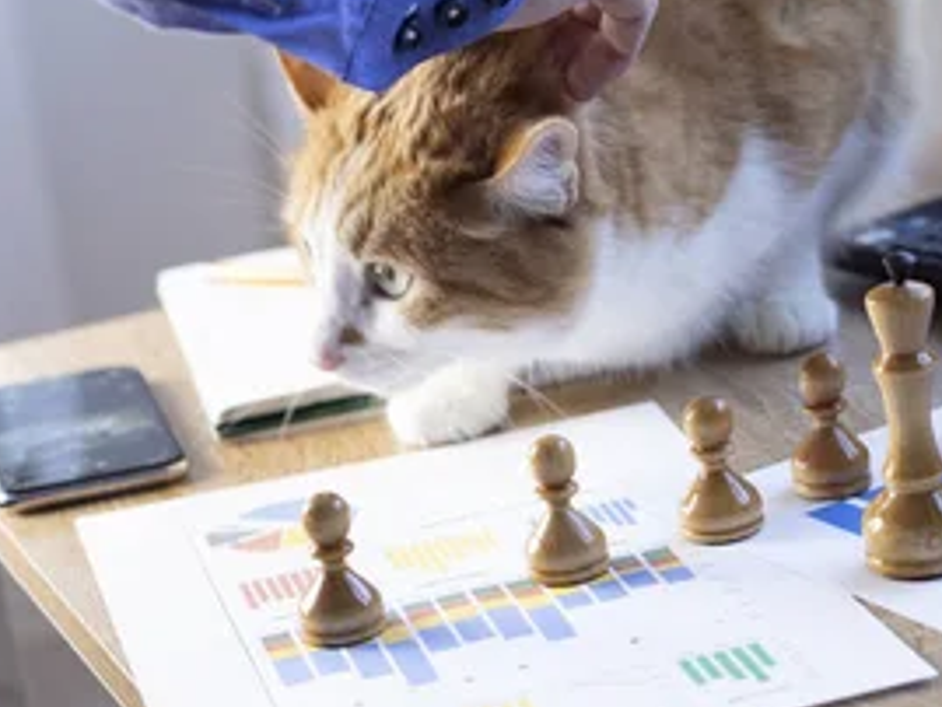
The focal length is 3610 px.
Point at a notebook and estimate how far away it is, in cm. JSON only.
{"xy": [253, 344], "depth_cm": 129.1}
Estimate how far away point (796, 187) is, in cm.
129.1
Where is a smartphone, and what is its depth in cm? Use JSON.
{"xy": [75, 439], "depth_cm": 122.8}
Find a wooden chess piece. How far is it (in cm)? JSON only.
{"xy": [912, 453], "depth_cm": 109.9}
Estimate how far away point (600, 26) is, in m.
1.183
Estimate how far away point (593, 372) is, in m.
1.275
